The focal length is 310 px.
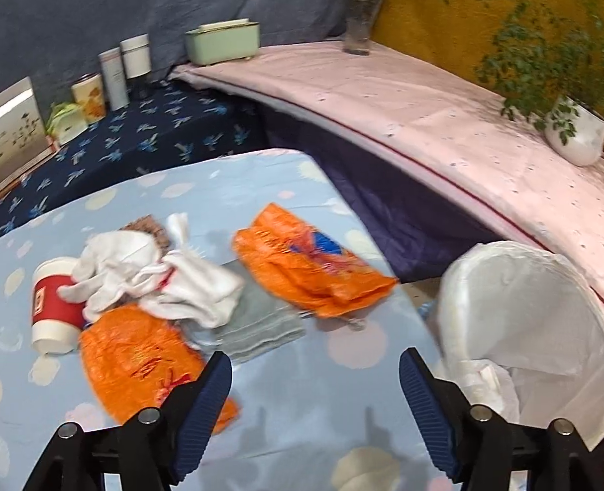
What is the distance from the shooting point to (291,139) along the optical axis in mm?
758

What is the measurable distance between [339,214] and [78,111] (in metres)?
0.76

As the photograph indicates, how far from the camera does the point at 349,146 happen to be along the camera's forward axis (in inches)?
25.09

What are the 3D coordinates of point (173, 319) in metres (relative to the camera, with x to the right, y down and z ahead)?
(-0.105, 0.058, 0.229)

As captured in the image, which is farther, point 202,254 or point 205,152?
point 205,152

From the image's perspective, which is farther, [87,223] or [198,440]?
[87,223]

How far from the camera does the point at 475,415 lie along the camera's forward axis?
64 millimetres

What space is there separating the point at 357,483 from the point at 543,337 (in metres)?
0.34

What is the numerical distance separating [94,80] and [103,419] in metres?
0.82

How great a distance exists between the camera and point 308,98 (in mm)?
496

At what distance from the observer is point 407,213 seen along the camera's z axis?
0.63 meters

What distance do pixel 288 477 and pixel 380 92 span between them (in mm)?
655

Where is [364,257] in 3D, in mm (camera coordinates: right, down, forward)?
(62, 11, 296)

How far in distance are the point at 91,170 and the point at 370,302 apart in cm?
56.6

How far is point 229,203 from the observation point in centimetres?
35.3

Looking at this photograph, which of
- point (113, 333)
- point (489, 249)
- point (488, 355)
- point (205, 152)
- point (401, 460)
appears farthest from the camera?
point (205, 152)

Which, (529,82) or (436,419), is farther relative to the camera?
(529,82)

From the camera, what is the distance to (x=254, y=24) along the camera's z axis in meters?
0.69

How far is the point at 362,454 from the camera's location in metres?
0.17

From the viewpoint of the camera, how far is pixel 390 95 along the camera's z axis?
0.57 meters

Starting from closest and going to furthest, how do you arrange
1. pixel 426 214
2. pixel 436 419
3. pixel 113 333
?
pixel 436 419 → pixel 113 333 → pixel 426 214

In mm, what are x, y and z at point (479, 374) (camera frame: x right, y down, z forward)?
(139, 98, 194)

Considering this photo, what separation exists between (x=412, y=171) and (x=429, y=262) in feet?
1.10
